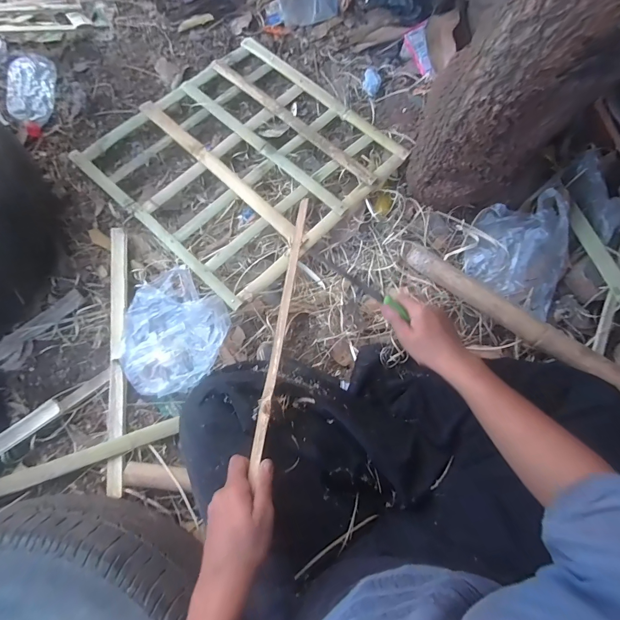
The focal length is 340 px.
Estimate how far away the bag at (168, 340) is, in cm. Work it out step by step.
Endpoints: (174, 267), (174, 394)
Physical size ≈ 23.1 cm
Apparent size = 394 - 267 = 127 px
Distance from the camera = focal length · physical size / apparent size = 340 · 23.1 / 127 = 61.8 cm
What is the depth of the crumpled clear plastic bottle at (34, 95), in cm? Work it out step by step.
Endpoints: (39, 55), (39, 126)
Physical size ≈ 16.0 cm
Apparent size = 126 - 55 = 71 px
Distance from the camera = focal length · physical size / apparent size = 340 · 16.0 / 71 = 76.6 cm
